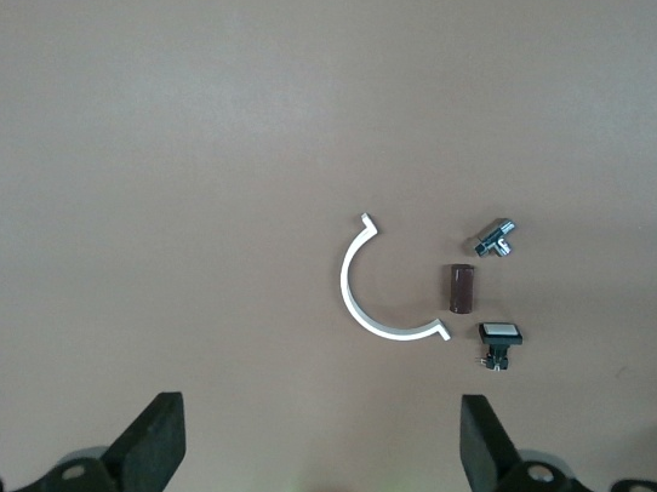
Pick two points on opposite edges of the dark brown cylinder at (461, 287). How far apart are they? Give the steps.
Actual size: about 6.4 cm
Endpoints: (461, 264), (461, 313)
Size in pixels = 313 - 264 = 49 px
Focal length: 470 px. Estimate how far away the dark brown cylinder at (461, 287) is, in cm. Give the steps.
Distance = focal length * actual size / size in pixels = 470 * 6.4 / 49 = 61.4 cm
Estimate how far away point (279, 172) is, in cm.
61.7
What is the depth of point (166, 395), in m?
0.16
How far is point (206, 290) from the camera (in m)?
0.66
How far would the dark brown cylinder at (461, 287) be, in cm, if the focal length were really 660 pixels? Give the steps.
Distance = focal length * actual size / size in pixels = 660 * 6.4 / 49 = 86.2 cm
